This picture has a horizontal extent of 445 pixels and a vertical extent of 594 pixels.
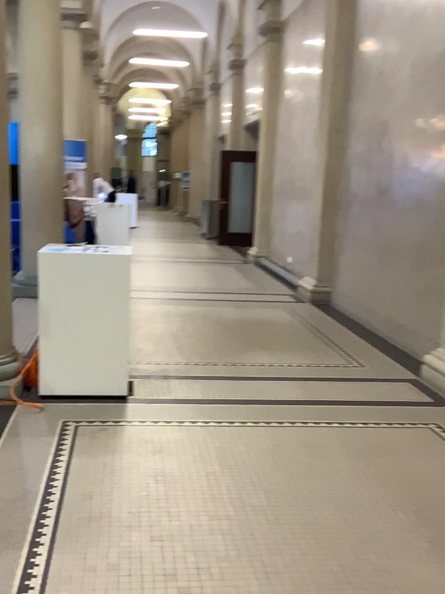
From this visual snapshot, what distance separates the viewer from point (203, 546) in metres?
2.98

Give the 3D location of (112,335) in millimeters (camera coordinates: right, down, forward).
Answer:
(-743, 258, 4831)

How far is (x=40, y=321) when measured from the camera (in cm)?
479

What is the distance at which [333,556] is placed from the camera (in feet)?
9.68

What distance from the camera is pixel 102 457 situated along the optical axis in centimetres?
388

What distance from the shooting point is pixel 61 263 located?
15.4ft

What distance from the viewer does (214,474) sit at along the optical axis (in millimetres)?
3735

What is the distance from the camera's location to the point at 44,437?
4.12 metres

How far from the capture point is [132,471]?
12.2 feet

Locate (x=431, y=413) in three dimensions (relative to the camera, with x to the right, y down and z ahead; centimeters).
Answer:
(141, 79, 487)

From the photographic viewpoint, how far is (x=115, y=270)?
4.73 metres

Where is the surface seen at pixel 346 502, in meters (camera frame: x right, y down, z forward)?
(0.60, 0.99, 3.48)
